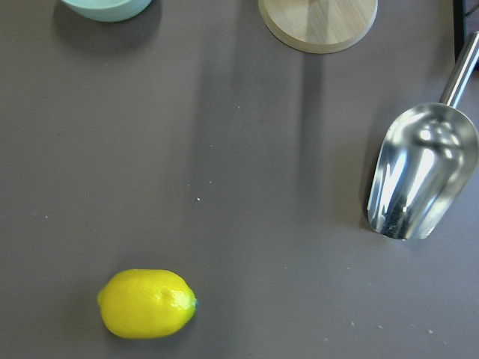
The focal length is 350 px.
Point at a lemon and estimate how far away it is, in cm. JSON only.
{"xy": [145, 303], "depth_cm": 30.7}
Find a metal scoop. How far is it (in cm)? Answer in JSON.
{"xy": [429, 149], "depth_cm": 37.4}
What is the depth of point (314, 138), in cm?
40.5
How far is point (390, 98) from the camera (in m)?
0.42
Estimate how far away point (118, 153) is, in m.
0.40
